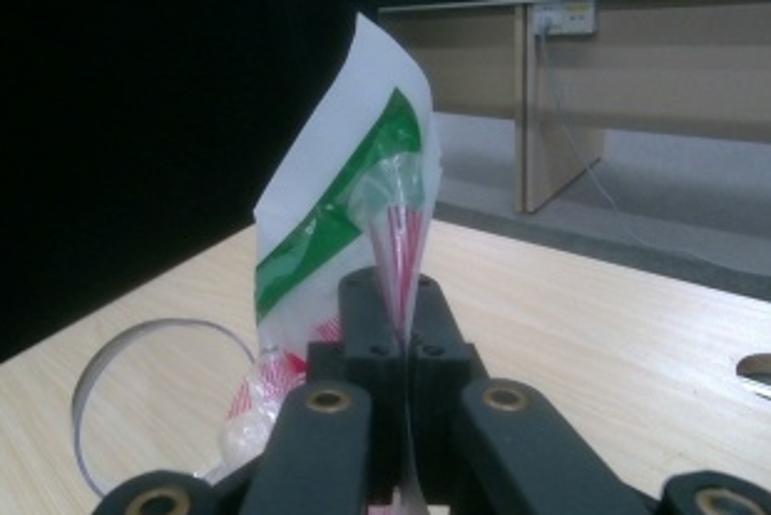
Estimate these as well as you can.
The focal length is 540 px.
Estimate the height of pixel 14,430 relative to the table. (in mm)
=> 0mm
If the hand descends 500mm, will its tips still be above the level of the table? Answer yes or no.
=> no
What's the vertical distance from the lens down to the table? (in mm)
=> 290mm
